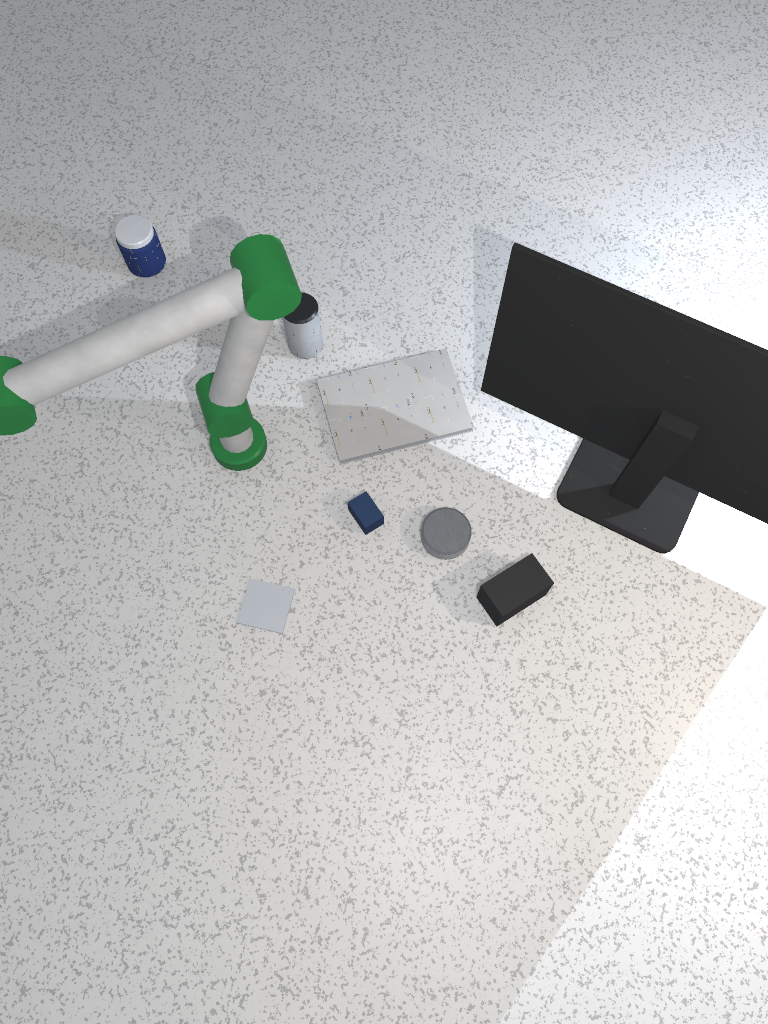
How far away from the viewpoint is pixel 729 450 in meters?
1.19

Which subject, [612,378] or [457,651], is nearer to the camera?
[612,378]

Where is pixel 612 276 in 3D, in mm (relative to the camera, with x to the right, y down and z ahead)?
(448, -462, 1603)

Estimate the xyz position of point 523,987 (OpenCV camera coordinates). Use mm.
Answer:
(199, 677, 1163)

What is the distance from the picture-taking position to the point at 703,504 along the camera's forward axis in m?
1.43

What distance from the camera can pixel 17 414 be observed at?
110.8cm

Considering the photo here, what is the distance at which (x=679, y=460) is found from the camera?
127.3 cm

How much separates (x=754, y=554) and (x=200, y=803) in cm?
99.8

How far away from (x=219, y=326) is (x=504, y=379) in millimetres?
580

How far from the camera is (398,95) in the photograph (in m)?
1.77

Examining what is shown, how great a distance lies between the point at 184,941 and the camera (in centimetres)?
118.5

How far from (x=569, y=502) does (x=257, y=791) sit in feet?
2.30

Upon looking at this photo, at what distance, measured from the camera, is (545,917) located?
1196 mm

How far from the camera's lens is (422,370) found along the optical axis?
150.8 cm

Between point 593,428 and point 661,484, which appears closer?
point 593,428

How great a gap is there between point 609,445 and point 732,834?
625mm

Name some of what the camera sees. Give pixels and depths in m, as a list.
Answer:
- can (304,328): 1.440 m

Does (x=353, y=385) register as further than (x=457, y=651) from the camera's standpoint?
Yes
